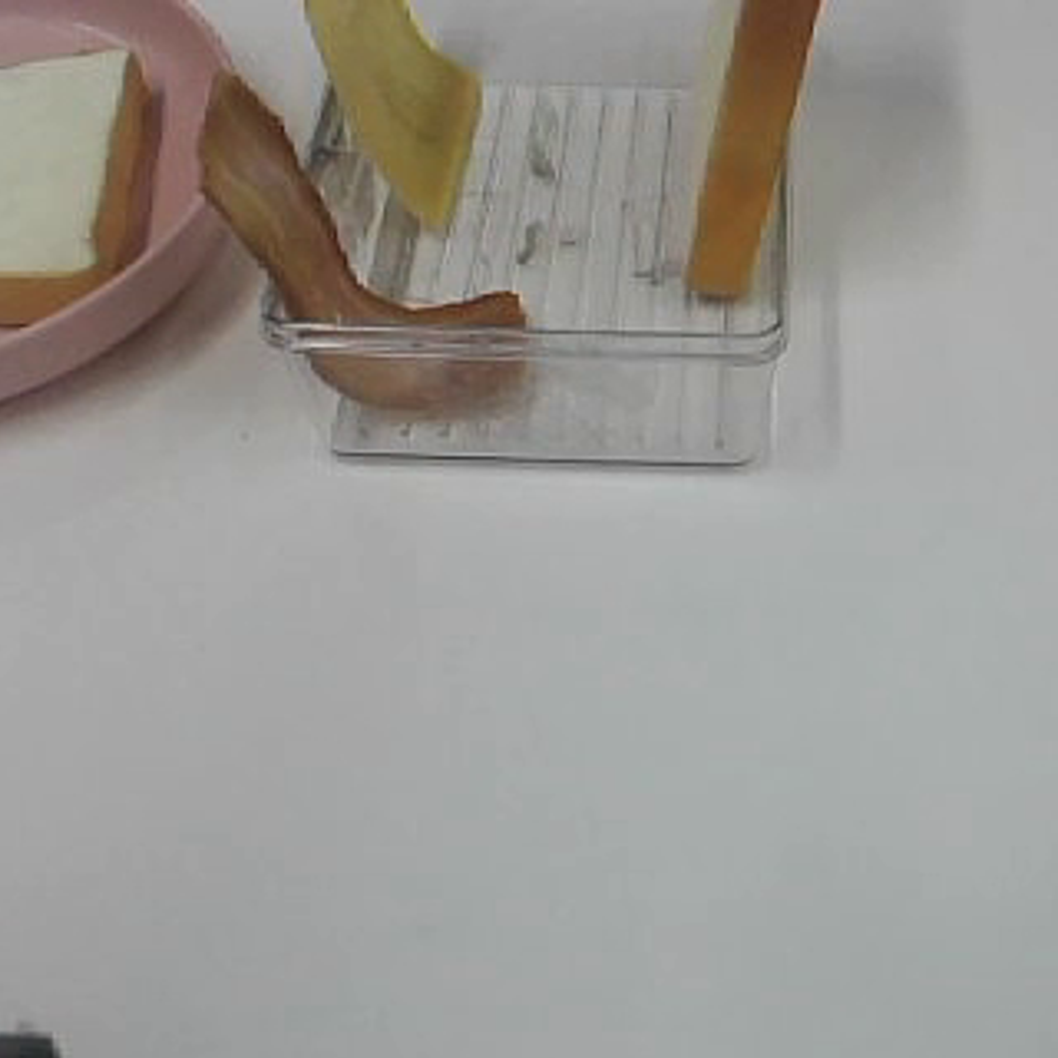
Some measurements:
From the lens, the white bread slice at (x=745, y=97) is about four hundred twenty-five millimetres away.
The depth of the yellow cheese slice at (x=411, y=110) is four hundred ninety-seven millimetres.
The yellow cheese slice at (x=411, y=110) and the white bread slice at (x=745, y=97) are one hundred twenty-four millimetres apart.
